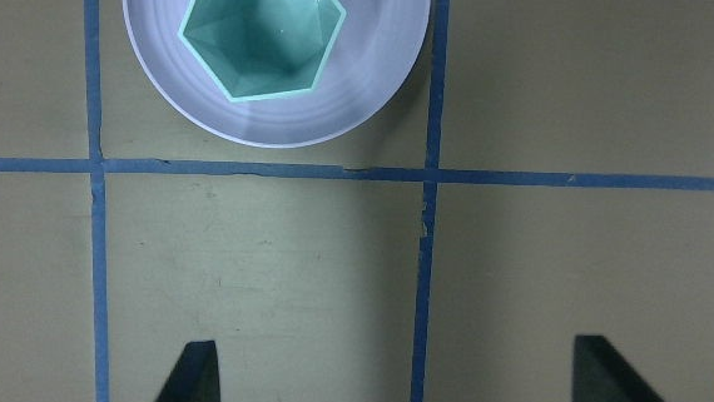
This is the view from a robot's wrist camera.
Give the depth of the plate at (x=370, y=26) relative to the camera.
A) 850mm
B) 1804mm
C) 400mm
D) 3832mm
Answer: C
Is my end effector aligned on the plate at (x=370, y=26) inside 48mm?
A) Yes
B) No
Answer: B
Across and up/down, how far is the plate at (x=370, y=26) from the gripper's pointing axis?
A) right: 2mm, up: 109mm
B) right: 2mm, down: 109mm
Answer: A
